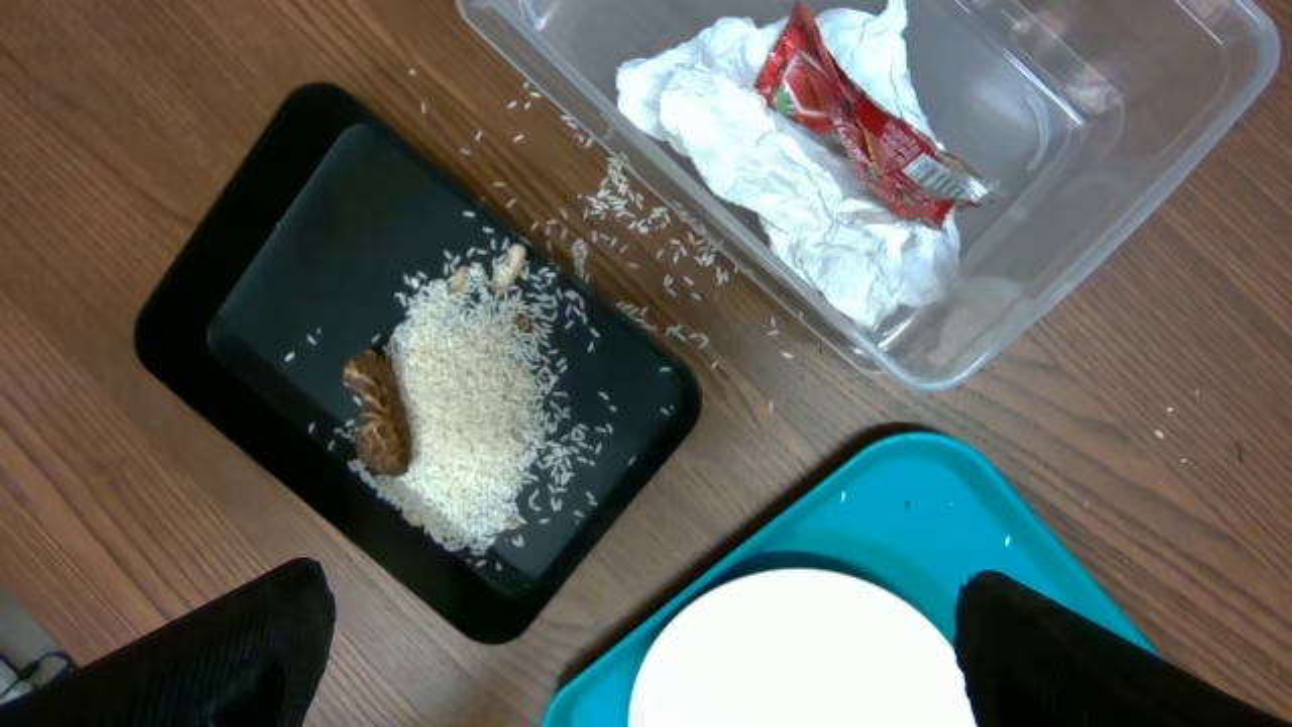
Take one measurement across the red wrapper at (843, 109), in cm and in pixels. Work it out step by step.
Real size ≈ 11.6 cm
Opposite edges: (777, 45), (949, 213)
Apparent size = sqrt((949 - 777)^2 + (213 - 45)^2) = 240 px
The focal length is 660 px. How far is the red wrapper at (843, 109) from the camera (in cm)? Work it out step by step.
Depth = focal length * real size / apparent size = 660 * 11.6 / 240 = 31.9 cm
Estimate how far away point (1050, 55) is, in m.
0.335
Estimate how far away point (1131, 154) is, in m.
0.311
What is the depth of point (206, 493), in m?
0.394
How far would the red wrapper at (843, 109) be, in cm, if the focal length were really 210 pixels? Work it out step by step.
Depth = focal length * real size / apparent size = 210 * 11.6 / 240 = 10.2 cm
